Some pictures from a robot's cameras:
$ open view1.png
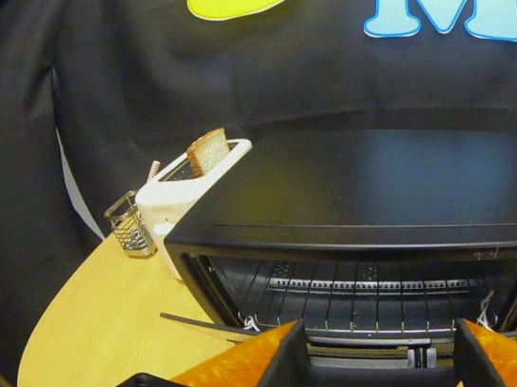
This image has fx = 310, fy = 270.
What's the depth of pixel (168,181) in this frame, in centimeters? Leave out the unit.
40.8
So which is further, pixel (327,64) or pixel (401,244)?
pixel (327,64)
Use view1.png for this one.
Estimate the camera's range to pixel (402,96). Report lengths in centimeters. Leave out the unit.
50.2
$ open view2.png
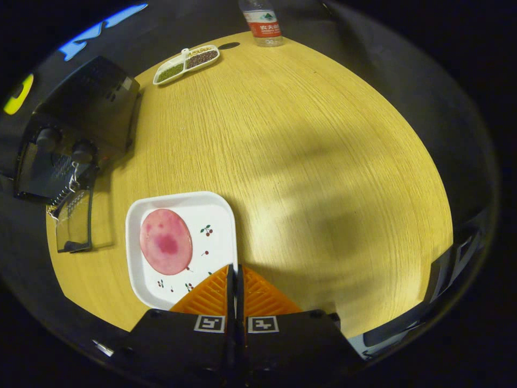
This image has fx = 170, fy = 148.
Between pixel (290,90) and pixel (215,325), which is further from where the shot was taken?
pixel (290,90)
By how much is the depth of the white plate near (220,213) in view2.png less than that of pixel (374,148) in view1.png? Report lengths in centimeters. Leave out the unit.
12.1
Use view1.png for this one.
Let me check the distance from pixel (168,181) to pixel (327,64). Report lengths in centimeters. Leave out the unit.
37.1
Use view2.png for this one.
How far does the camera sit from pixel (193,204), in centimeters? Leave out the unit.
16.2
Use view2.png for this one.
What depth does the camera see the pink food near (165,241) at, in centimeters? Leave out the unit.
15.7
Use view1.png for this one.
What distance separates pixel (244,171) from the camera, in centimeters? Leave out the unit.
28.8
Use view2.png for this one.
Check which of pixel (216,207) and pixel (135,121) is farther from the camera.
pixel (135,121)
